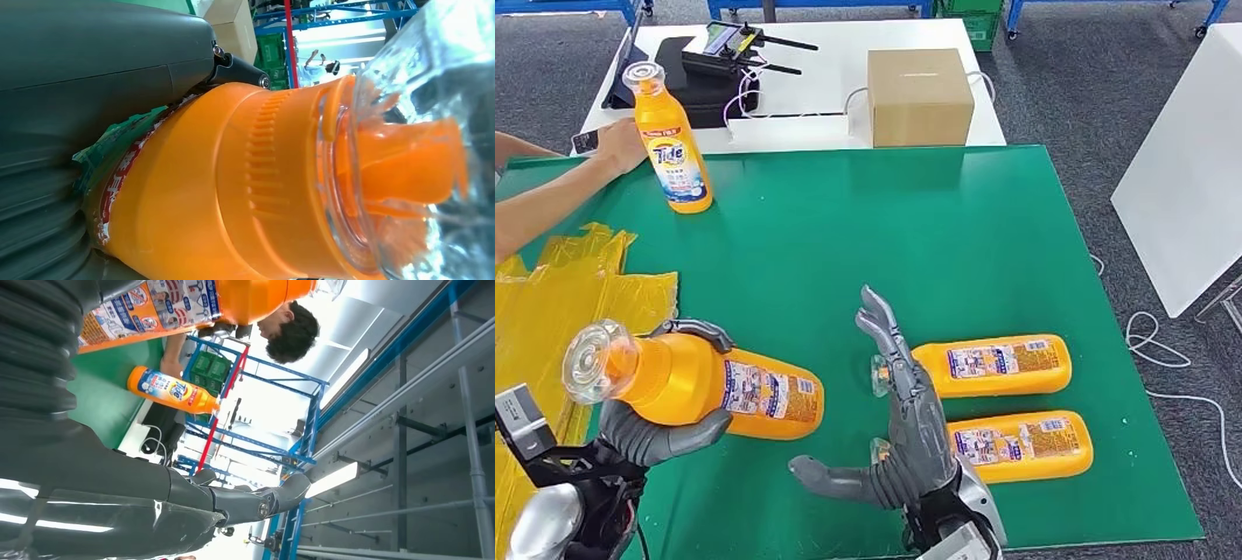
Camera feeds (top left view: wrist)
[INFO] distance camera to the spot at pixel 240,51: 79.6 centimeters
